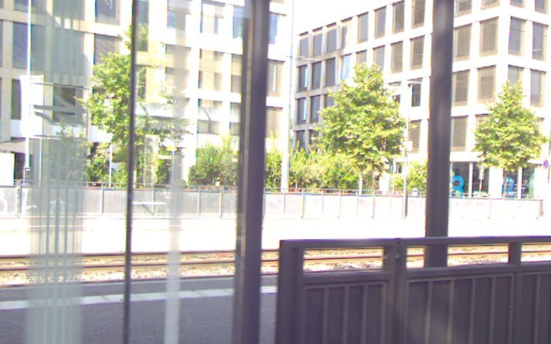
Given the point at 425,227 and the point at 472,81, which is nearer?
the point at 425,227

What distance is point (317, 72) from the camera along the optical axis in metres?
72.6

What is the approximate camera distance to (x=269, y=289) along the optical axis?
6.19 metres

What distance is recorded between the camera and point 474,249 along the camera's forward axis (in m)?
14.8

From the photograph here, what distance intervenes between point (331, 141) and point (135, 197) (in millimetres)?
20825

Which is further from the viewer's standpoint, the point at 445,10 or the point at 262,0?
the point at 445,10

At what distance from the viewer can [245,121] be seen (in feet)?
7.35

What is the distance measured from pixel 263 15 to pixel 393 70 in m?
61.0

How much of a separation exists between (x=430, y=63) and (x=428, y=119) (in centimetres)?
25

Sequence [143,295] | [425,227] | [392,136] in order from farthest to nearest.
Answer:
[392,136] > [143,295] > [425,227]

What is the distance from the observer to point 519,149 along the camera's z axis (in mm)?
41076

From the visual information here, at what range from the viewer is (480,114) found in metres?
43.1

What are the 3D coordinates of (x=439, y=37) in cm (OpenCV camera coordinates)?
(74, -58, 293)

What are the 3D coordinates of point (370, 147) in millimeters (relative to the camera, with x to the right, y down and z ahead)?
(5119, -1219, 34515)

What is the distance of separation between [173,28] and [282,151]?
3114 centimetres

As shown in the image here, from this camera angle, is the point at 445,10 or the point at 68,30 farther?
the point at 445,10

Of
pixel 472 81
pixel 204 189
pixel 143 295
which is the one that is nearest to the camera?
pixel 143 295

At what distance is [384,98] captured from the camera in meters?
35.0

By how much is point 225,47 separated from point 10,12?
2.39 ft

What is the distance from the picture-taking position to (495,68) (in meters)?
51.3

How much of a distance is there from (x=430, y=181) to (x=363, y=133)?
3192 cm

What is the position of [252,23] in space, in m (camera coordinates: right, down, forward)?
(-0.08, -0.50, 2.25)

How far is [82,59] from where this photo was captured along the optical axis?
195 centimetres
